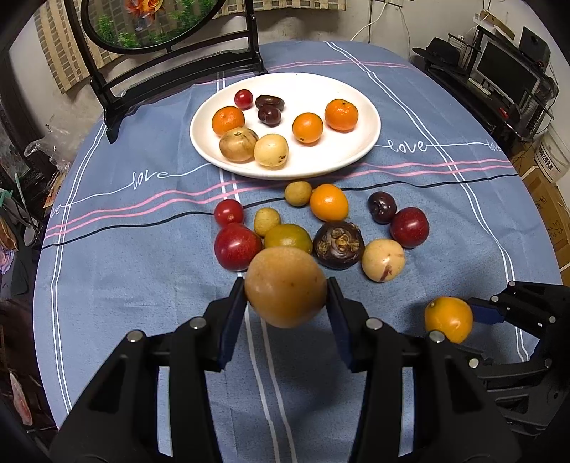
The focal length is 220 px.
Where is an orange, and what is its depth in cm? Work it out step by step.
Pixel: (329, 203)
Opposite edges: (309, 202), (347, 202)
Span in the image = 347 − 309 = 38 px
True span ≈ 3.6 cm
Distance = focal length × true span / span in the image = 220 × 3.6 / 38 = 20.8 cm
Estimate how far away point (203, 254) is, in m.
0.20
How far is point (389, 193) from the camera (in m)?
0.22
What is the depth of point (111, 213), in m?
0.23
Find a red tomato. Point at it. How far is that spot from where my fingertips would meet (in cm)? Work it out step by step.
Where the fingertips would meet: at (284, 282), depth ≈ 13.1 cm
Red tomato: at (228, 211), depth ≈ 19.9 cm
Forward = object depth − fingertip depth = 19.9 − 13.1 = 6.8 cm
Right of the fingertips ≈ -5.2 cm
Down from the fingertips ≈ -4.8 cm
Total distance = √(forward² + right² + down²) = √(6.8² + (-5.2)² + (-4.8)²) = 9.8 cm
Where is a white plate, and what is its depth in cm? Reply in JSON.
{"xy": [303, 92], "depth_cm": 31.7}
